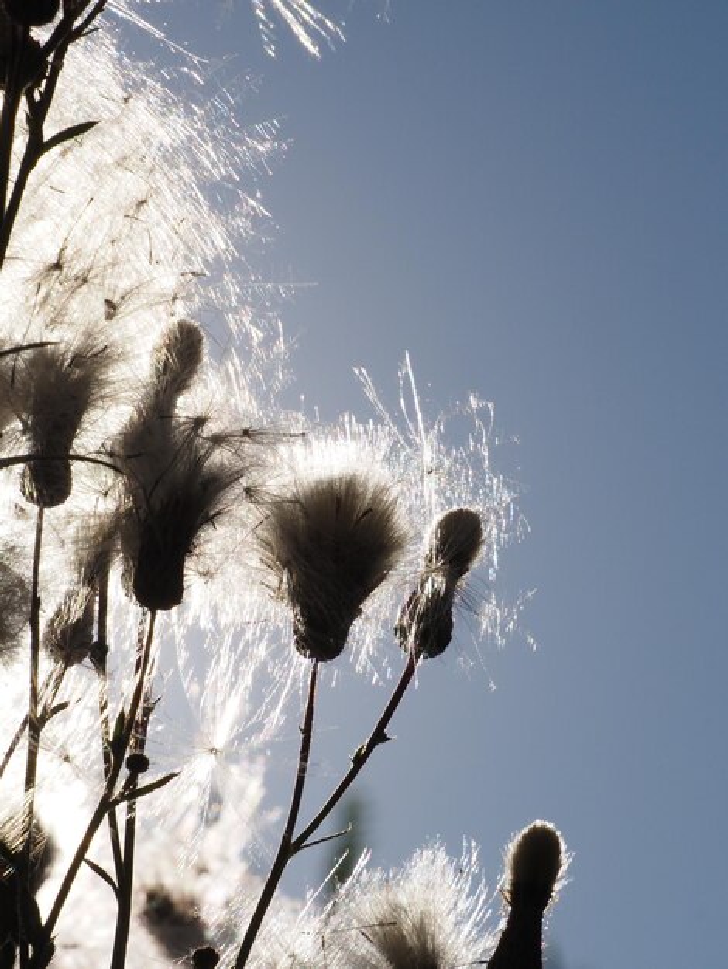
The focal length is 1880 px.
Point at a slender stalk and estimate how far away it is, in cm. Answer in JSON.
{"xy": [33, 684], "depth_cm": 24.3}
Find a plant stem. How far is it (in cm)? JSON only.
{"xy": [99, 808], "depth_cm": 23.3}
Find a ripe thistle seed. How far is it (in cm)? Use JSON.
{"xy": [332, 554], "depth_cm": 26.4}
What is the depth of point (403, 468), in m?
0.294
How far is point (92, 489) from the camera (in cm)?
27.1
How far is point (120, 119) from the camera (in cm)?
28.5
